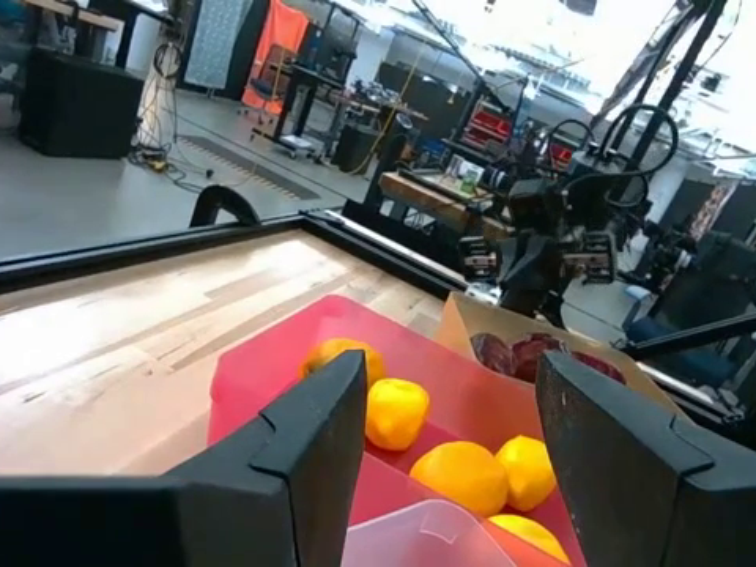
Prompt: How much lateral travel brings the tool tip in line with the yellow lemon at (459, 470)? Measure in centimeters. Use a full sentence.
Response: The left/right displacement of the yellow lemon at (459, 470) relative to the tool tip is 2.0 centimeters to the right.

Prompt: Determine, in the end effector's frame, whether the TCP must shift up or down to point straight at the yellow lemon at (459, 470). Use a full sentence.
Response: For pointing at the yellow lemon at (459, 470), the required vertical shift in the end effector's frame is down.

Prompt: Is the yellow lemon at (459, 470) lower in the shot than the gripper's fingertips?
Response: Yes.

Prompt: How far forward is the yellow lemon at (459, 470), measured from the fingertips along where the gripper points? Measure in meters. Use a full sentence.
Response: The approach depth from the fingertips to the yellow lemon at (459, 470) is about 0.168 meters.

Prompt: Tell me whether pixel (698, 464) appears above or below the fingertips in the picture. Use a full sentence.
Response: In the picture, pixel (698, 464) is below the fingertips.

